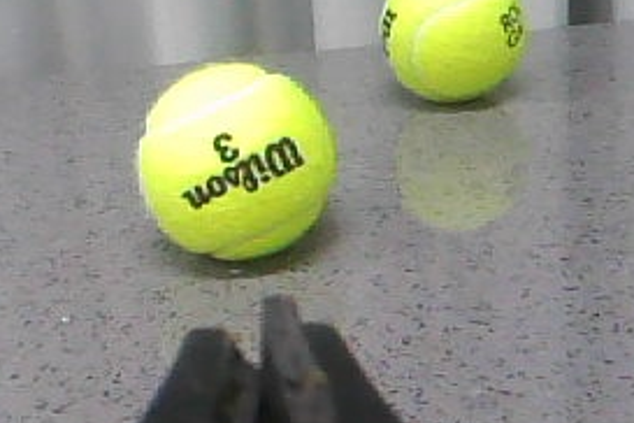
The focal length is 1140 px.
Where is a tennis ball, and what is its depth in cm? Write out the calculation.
Location: (235, 145)
Endpoints: (138, 161), (335, 161)
Size in pixels = 335 - 138 = 197 px
Physical size ≈ 6.7 cm
Depth = focal length · physical size / size in pixels = 1140 · 6.7 / 197 = 38.8 cm
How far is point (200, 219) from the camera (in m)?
0.373
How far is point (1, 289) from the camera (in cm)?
39.7
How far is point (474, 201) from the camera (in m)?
0.430
